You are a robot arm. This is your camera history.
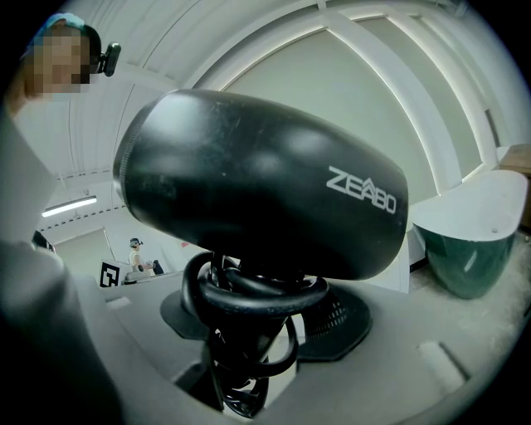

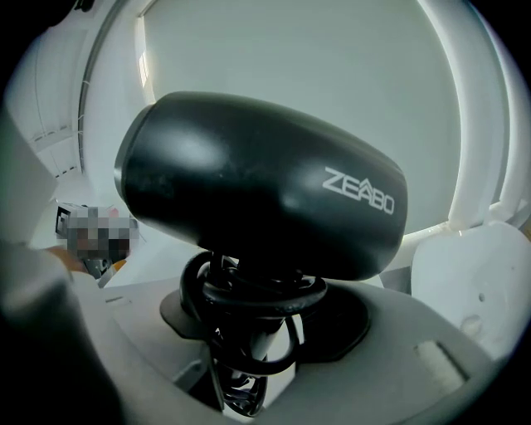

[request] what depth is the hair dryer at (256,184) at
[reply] 54 millimetres
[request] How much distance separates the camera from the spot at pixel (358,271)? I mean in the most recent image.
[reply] 71 millimetres
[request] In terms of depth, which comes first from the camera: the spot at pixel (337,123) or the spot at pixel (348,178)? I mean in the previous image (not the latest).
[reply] the spot at pixel (348,178)
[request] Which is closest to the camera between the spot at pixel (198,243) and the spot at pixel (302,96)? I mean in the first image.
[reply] the spot at pixel (198,243)
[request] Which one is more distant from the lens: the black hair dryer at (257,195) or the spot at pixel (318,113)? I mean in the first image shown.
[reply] the spot at pixel (318,113)
